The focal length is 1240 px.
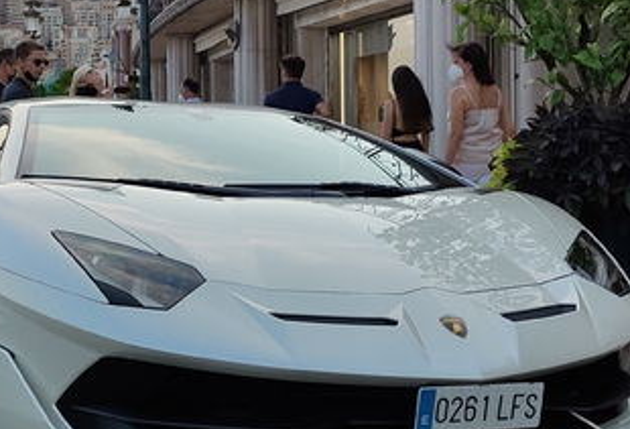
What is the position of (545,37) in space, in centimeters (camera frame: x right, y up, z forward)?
(111, 85, 598)

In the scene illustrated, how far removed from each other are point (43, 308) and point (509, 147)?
3166 millimetres

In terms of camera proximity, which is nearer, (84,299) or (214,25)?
(84,299)

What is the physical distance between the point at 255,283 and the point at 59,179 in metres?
1.08

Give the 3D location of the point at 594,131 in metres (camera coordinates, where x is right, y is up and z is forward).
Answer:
(1.25, 0.37, 5.58)

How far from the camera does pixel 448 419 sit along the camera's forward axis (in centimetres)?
320

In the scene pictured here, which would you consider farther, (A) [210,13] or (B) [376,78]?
(A) [210,13]

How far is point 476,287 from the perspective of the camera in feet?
11.7

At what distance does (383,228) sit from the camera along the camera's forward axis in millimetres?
3860

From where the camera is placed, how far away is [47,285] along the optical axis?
3397 millimetres

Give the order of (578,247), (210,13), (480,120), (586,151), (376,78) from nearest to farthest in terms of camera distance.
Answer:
(578,247) < (586,151) < (480,120) < (376,78) < (210,13)

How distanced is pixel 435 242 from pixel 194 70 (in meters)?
25.6

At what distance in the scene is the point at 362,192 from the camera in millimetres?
4391

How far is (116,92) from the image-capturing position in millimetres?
36343

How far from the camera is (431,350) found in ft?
10.7

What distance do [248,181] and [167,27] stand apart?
22.9m

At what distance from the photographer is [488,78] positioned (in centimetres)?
801

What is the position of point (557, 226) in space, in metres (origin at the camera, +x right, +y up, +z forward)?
(0.82, -0.04, 4.24)

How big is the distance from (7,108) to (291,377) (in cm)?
231

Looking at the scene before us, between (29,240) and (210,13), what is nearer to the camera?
(29,240)

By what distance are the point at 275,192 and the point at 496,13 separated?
2.60 meters

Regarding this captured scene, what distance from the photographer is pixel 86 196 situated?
387 centimetres

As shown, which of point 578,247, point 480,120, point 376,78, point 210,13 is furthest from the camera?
point 210,13
